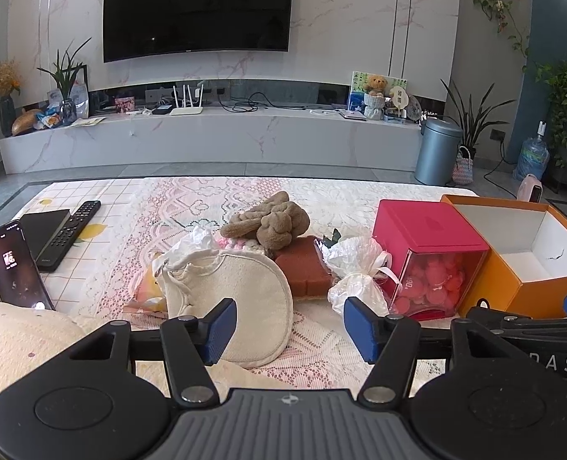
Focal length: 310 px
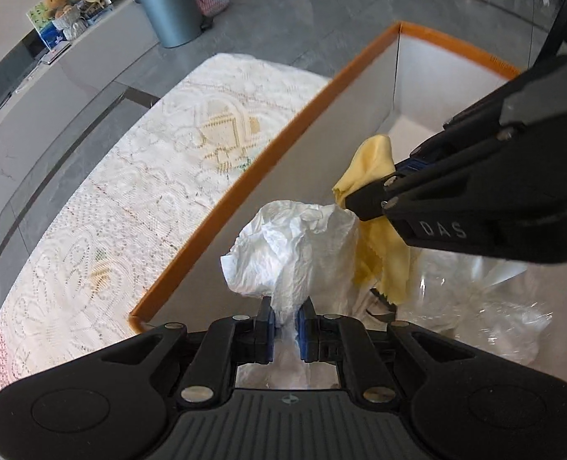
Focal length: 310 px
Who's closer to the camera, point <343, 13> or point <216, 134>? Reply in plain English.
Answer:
That's point <216, 134>.
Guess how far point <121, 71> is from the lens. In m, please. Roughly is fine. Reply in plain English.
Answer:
Estimated at 1.2 m.
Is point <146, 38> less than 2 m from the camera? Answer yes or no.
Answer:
Yes.
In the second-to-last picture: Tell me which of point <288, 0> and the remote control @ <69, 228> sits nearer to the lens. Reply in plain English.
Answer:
The closer one is the remote control @ <69, 228>.
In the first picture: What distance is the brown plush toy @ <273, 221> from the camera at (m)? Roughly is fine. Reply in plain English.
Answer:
I'd say 0.4 m.
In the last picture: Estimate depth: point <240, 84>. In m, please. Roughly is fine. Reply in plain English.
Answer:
Close to 0.3 m.
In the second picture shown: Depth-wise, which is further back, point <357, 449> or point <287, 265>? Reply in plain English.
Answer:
I'd go with point <287, 265>.
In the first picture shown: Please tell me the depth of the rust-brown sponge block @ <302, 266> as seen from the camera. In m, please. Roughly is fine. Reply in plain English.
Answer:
That's 0.4 m.
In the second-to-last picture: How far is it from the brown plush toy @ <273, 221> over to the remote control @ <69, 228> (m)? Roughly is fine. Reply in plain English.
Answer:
0.4 m
